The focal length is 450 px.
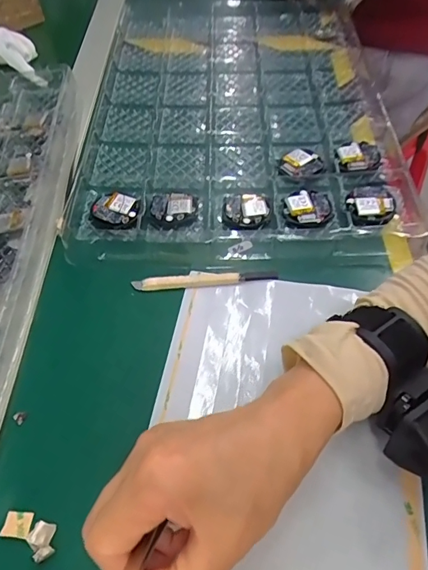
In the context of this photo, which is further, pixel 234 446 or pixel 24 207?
pixel 24 207

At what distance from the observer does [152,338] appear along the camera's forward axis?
0.350 metres

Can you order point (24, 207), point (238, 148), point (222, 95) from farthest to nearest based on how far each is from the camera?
point (222, 95), point (238, 148), point (24, 207)

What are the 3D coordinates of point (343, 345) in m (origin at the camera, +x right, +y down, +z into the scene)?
(0.069, 0.033, 0.240)

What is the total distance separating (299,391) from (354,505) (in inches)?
3.56

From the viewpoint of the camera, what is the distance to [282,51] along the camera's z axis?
589 mm

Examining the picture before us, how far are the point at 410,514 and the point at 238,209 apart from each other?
0.862 ft

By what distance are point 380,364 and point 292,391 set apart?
52 mm

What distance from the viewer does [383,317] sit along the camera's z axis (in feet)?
0.838

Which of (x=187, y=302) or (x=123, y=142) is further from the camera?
(x=123, y=142)

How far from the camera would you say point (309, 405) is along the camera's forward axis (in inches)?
8.73

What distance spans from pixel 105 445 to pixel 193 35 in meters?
0.521

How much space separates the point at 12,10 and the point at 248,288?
0.536 m

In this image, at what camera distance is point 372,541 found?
0.248m

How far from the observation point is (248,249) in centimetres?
36.3

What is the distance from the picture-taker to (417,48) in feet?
3.943

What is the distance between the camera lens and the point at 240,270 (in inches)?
14.17

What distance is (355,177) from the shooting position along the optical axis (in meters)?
0.419

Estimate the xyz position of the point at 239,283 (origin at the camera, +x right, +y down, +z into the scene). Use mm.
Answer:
(20, -1, 357)

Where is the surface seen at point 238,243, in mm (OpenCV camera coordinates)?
(20, -34, 366)

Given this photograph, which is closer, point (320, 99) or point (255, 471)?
point (255, 471)

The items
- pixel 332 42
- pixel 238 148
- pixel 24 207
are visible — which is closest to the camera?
pixel 24 207

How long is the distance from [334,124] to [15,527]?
1.479 ft
